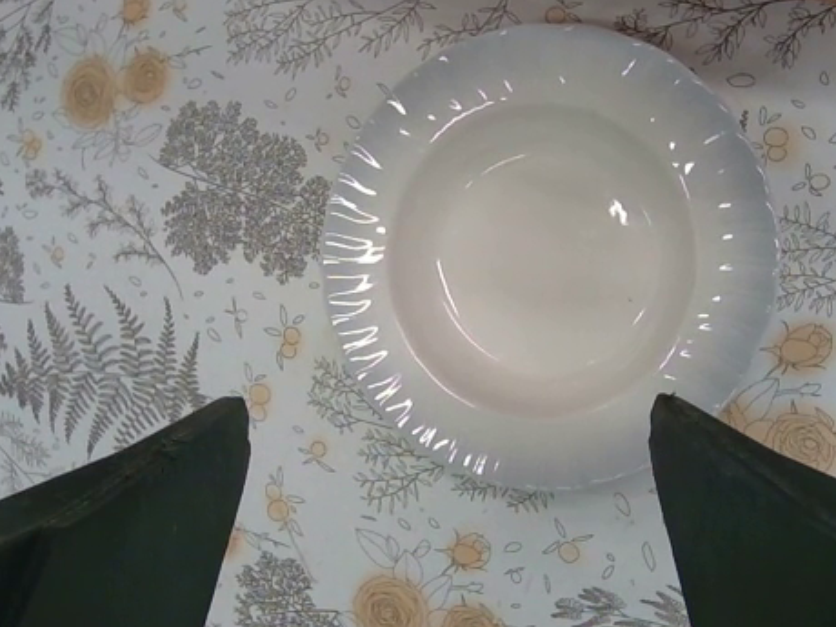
(1) The distance from the gripper fingertips to the white plate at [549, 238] is what?
Solution: 169 millimetres.
